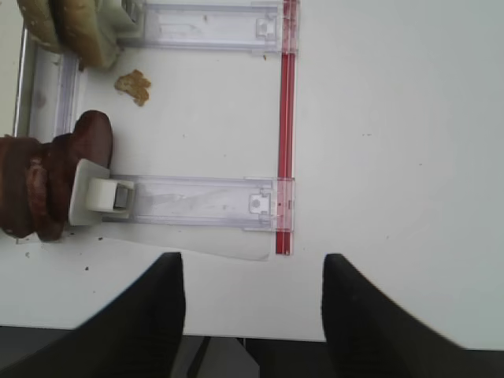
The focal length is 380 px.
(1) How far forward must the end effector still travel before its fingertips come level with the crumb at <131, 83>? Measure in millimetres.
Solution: 194mm
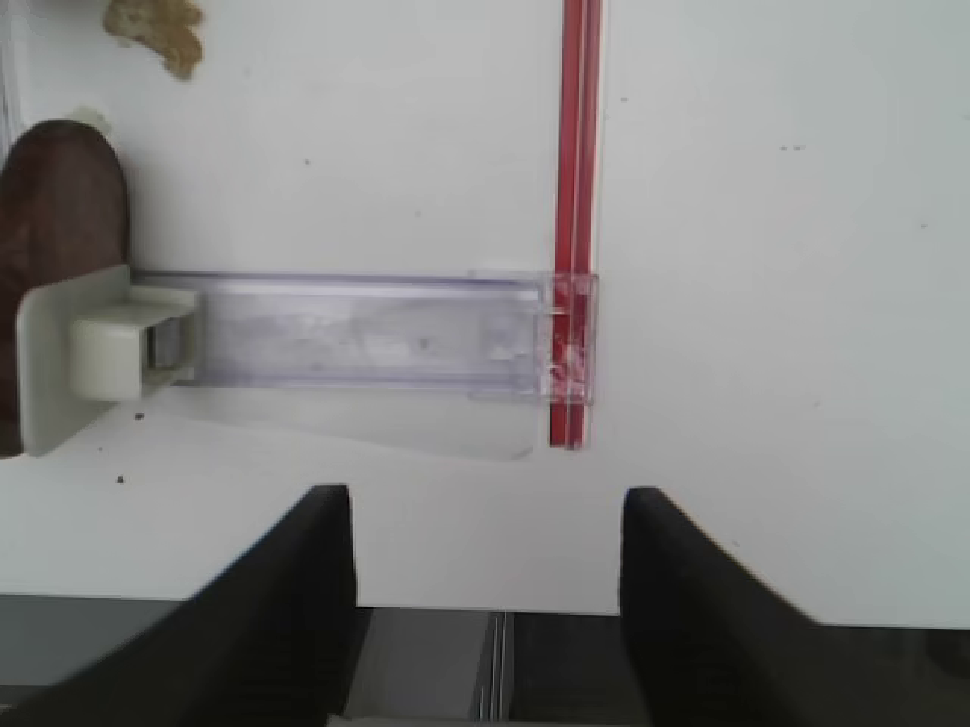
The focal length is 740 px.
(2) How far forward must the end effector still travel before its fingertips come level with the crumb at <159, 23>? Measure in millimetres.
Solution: 119mm
